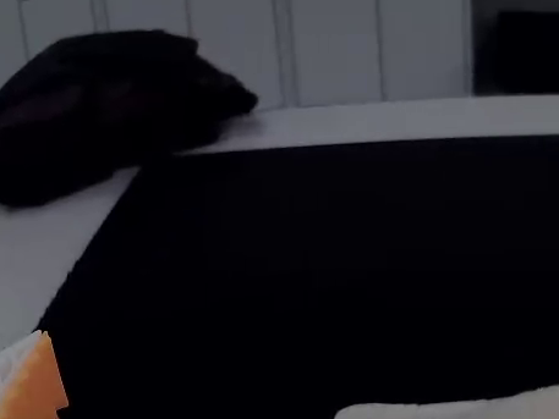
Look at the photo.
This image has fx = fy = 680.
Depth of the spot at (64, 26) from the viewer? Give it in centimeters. The spot at (64, 26) sits about 360.4 centimeters away.
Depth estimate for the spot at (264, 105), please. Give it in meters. The camera is 3.753 meters from the spot at (264, 105).
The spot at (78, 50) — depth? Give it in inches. The spot at (78, 50) sits about 38.0 inches away.
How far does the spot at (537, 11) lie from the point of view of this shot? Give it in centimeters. Roughly 383.3 centimeters.
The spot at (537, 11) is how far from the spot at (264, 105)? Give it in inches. Looks like 72.2 inches.
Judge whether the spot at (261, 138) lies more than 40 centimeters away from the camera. Yes.
